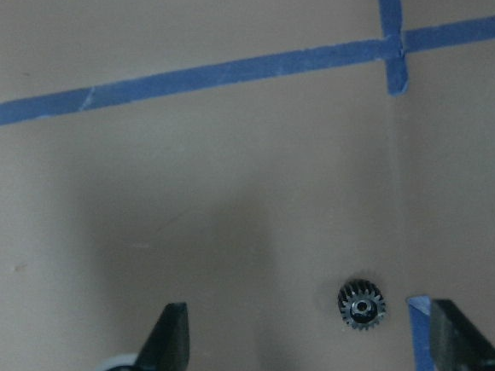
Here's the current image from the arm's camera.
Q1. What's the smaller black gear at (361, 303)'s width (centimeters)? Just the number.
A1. 2.1

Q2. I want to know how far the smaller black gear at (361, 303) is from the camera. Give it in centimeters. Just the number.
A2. 19.4

